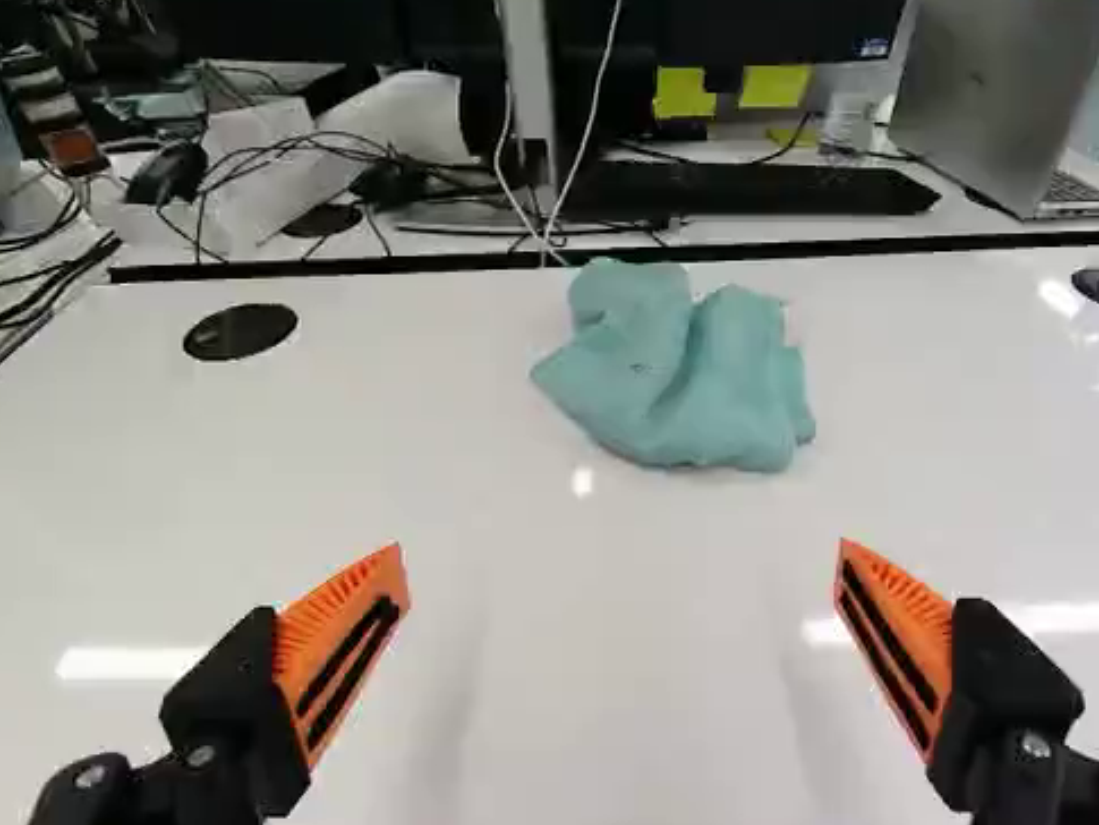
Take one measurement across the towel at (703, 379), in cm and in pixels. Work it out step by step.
Real size ≈ 18.7 cm
Endpoints: (570, 338), (812, 414)
Apparent size = √((812 − 570)² + (414 − 338)²) = 254 px
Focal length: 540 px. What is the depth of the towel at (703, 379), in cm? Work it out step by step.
Depth = focal length × real size ÷ apparent size = 540 × 18.7 ÷ 254 = 39.8 cm
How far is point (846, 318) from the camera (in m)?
0.486
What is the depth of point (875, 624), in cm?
15.2
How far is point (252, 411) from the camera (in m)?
0.382
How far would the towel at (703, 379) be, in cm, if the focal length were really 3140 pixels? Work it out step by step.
Depth = focal length × real size ÷ apparent size = 3140 × 18.7 ÷ 254 = 231.2 cm
